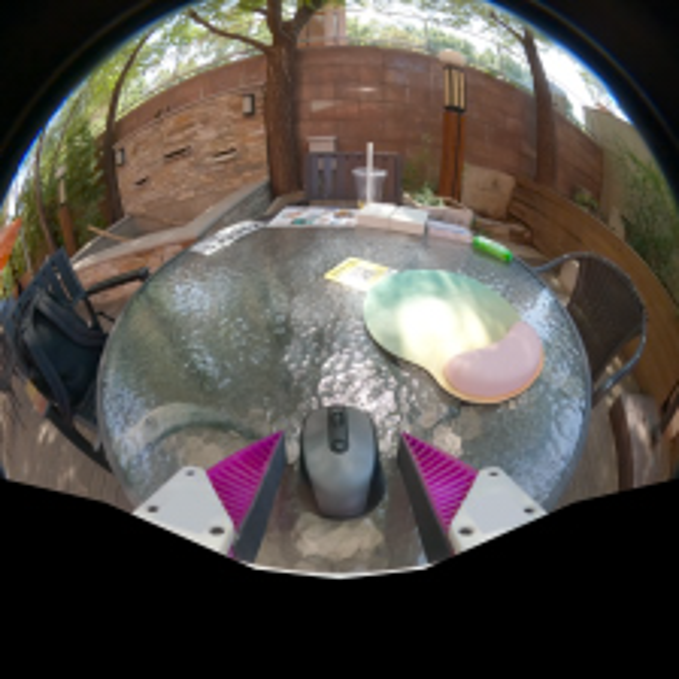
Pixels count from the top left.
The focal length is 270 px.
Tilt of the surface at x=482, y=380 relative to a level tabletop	26 deg
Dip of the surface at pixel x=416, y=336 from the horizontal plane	1 deg
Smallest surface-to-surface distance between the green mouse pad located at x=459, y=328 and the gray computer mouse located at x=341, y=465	8.3 centimetres
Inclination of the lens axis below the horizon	44 deg
